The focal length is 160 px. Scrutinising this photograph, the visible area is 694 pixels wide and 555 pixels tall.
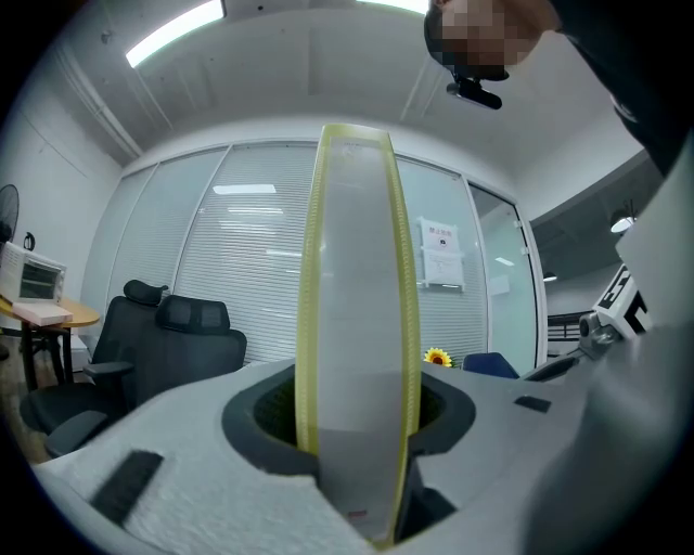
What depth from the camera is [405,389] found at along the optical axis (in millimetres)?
68

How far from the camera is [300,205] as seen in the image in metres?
0.994

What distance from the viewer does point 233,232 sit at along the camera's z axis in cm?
89.8

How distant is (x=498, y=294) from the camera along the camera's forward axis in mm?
1091

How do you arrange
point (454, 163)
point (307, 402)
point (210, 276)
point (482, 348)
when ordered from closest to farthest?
point (307, 402), point (210, 276), point (482, 348), point (454, 163)

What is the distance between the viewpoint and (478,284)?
1.028m

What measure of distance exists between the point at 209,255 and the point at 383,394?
1.193 m

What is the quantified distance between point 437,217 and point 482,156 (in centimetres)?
161.6

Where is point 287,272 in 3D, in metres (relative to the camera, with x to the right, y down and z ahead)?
(-0.337, -0.022, 0.885)

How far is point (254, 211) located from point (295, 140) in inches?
30.74

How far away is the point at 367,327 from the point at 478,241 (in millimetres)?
1521

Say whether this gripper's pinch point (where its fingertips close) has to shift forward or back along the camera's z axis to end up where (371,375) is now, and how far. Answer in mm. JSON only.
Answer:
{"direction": "back", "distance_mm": 40}

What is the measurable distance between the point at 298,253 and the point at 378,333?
2.984ft

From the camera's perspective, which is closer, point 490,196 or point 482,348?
point 482,348

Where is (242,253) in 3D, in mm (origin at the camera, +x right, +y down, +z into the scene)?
(-633, -141, 876)

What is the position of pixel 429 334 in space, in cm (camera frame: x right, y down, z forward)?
(49.7, 35.3, 90.6)

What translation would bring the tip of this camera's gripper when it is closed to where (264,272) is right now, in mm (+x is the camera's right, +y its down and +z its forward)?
(-485, -76, 758)

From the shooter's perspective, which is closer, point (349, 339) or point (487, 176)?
point (349, 339)

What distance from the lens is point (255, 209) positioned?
95.1 cm

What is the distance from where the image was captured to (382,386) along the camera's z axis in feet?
0.226

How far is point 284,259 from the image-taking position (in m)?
0.900

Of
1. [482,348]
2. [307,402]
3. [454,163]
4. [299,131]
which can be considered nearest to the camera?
[307,402]

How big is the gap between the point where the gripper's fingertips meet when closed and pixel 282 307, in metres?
0.821

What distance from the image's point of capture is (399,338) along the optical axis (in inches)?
2.93

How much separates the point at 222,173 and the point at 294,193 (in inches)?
27.15

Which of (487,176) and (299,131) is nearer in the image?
(299,131)

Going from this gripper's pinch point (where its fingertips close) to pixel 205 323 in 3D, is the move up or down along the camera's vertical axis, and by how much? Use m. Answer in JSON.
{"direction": "down", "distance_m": 0.176}
